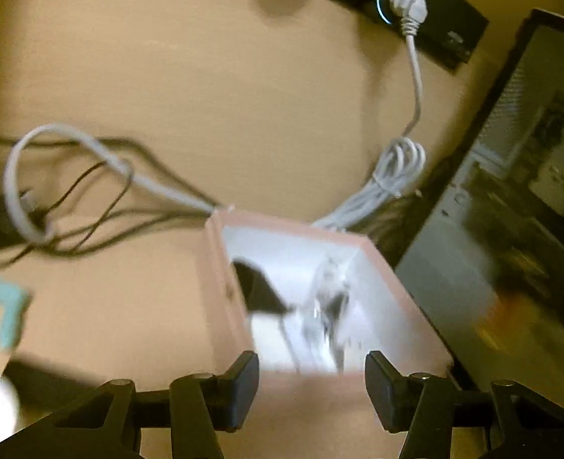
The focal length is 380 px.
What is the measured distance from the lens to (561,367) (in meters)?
0.261

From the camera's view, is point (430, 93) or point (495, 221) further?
point (430, 93)

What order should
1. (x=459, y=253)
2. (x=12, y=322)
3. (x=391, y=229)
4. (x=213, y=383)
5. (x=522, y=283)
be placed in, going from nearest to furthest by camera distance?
(x=213, y=383) < (x=12, y=322) < (x=522, y=283) < (x=459, y=253) < (x=391, y=229)

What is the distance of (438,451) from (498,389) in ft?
0.101

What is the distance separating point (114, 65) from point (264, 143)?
7.27 inches

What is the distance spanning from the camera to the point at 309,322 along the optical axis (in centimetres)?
33.7

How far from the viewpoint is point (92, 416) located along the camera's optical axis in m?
0.074

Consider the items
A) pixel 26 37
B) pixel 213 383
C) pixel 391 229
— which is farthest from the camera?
pixel 391 229

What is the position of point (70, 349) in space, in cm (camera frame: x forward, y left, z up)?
(24.7, 16.5, -8.6)

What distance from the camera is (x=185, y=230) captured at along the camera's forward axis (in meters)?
0.438

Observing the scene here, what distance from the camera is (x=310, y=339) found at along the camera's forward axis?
1.051ft

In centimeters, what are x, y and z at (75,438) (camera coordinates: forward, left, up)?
(6.1, 4.5, -4.2)

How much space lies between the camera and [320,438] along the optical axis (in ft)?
0.877

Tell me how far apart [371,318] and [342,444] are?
0.175m

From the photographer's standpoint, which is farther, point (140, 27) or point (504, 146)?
point (504, 146)

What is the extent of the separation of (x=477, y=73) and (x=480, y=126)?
12.2cm

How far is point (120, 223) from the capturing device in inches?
15.44

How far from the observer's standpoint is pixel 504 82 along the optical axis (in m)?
0.346

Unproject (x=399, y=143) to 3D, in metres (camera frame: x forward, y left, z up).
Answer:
(0.420, -0.136, 0.103)

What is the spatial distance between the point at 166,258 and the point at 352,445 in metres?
0.256

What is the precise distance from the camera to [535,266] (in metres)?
0.311

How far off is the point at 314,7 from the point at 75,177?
0.980 ft

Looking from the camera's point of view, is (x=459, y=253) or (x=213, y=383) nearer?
(x=213, y=383)
